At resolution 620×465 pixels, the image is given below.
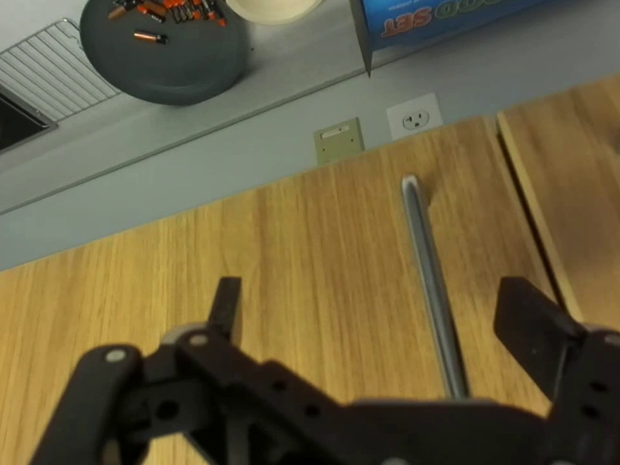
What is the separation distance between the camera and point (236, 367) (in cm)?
10.0

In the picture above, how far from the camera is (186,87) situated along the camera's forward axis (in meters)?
0.826

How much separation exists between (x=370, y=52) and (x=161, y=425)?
0.602m

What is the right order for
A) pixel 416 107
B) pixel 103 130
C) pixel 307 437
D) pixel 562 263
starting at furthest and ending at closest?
1. pixel 103 130
2. pixel 416 107
3. pixel 562 263
4. pixel 307 437

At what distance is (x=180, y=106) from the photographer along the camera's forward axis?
0.871 m

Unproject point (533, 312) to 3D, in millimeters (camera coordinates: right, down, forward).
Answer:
(64, 23, 141)

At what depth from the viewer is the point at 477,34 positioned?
0.696 meters

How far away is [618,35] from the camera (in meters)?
0.624

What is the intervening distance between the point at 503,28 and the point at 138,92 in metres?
0.589

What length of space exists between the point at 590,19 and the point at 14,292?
2.394ft

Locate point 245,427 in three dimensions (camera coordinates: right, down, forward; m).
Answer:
(-0.013, 0.039, 0.094)

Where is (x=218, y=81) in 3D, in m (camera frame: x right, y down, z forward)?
(-0.161, -0.264, 0.820)

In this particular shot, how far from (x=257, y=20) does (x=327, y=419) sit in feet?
2.423

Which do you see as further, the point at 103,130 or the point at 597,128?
the point at 103,130

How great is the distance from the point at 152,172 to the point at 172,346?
0.786m

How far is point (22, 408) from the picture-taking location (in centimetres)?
26.5

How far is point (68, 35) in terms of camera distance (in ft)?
2.412

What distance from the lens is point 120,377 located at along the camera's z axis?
0.098 metres

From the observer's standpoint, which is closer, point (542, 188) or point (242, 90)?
point (542, 188)

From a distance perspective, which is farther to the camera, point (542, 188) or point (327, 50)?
point (327, 50)

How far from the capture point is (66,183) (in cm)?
92.4

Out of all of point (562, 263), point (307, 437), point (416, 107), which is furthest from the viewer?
point (416, 107)

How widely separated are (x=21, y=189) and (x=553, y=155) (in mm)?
1050
